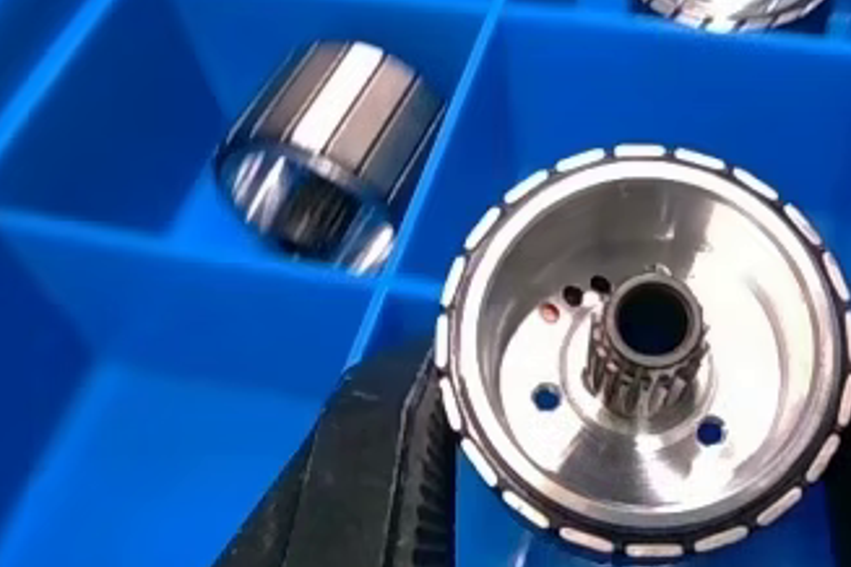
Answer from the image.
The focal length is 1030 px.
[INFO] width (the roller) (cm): 3.7
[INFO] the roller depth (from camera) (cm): 9.5
